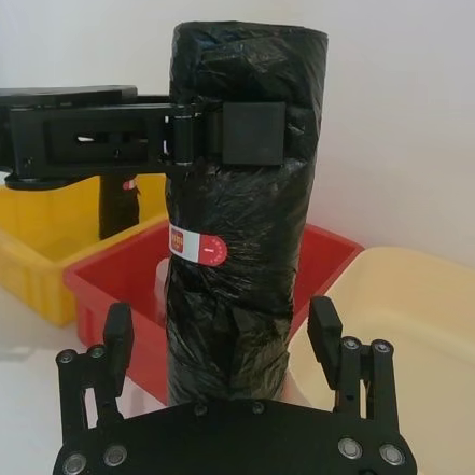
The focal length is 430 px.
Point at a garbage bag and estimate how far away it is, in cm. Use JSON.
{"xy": [229, 308], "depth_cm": 15.3}
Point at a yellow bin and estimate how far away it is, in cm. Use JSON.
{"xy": [2, 232], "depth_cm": 38.7}
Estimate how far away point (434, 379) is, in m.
0.373
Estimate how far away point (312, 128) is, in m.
0.136
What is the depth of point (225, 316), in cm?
15.4
